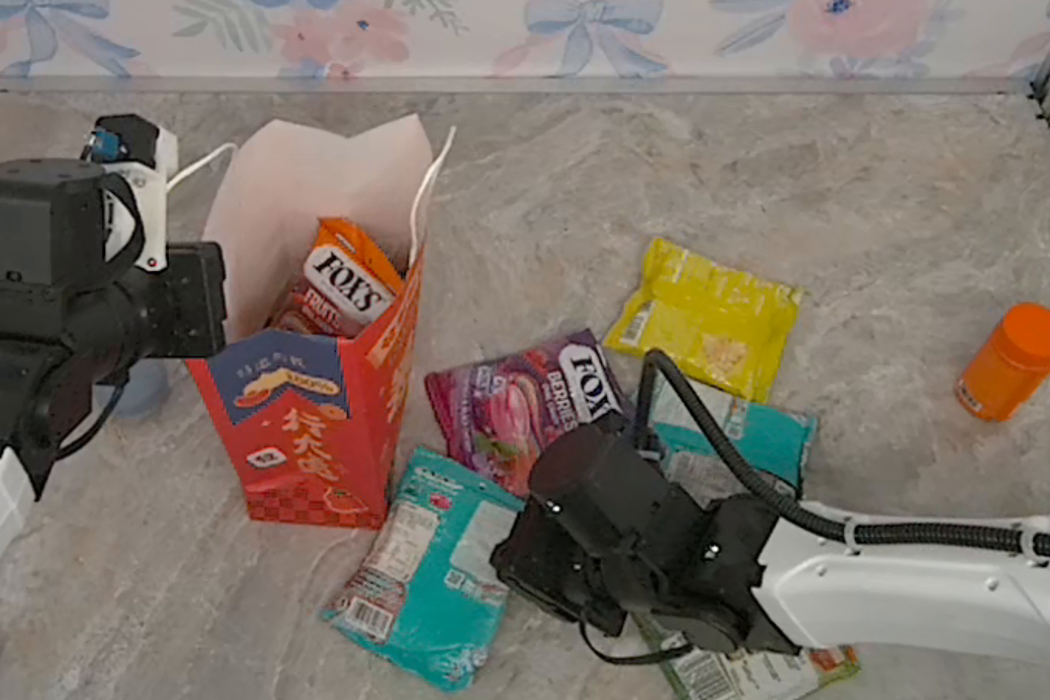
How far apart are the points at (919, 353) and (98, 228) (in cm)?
75.0
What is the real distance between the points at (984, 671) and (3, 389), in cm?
73.7
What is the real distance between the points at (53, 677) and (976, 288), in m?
0.860
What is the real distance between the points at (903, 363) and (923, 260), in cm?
12.1
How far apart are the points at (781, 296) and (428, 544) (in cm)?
39.6
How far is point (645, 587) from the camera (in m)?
0.700
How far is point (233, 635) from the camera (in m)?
0.871
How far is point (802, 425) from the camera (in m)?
0.956
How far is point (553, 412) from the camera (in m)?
0.959
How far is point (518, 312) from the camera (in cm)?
105.7
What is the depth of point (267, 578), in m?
0.898
